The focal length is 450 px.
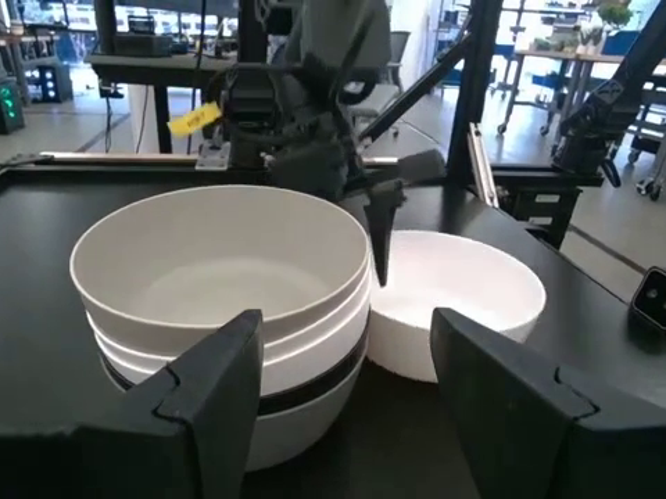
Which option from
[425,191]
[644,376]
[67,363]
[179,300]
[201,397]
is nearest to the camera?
[201,397]

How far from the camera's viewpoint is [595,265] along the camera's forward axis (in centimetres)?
243.1

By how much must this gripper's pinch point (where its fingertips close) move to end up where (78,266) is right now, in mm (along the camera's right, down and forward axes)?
(-131, -12, 106)

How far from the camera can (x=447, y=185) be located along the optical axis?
0.77 metres

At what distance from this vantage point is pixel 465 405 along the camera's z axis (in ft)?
0.29

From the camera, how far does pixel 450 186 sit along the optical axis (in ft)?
2.53

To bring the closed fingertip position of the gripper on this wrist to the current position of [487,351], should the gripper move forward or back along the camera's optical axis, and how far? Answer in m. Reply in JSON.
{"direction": "back", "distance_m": 0.030}

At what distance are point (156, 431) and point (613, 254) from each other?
2.96 meters

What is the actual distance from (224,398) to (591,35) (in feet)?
14.96

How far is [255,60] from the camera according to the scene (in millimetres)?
633

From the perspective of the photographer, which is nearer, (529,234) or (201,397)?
(201,397)

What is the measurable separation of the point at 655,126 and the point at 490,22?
4017mm

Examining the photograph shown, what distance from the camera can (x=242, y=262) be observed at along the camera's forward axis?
0.31 metres

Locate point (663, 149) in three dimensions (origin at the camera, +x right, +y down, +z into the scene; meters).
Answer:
(2.455, -0.748, 3.450)

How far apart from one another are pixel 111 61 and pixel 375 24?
43.64 inches

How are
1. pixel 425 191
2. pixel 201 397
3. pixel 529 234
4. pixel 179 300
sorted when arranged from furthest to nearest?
pixel 425 191
pixel 529 234
pixel 179 300
pixel 201 397

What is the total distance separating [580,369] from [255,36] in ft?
1.81

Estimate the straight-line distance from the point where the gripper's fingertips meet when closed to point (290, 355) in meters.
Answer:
0.09

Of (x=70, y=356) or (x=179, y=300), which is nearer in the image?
(x=179, y=300)

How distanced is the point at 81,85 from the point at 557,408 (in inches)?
250.13

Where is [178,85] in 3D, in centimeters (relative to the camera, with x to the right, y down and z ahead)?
(-41.3, -43.7, 117.3)

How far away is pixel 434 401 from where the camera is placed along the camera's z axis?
31.6 cm

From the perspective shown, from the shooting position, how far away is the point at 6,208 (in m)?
0.57

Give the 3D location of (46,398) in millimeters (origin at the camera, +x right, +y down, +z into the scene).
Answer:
(-193, 100, 288)

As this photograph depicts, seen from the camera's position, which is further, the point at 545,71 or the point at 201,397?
the point at 545,71

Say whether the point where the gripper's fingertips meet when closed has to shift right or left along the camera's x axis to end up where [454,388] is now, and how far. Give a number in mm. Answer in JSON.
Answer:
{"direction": "right", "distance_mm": 21}

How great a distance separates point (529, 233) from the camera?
0.60 m
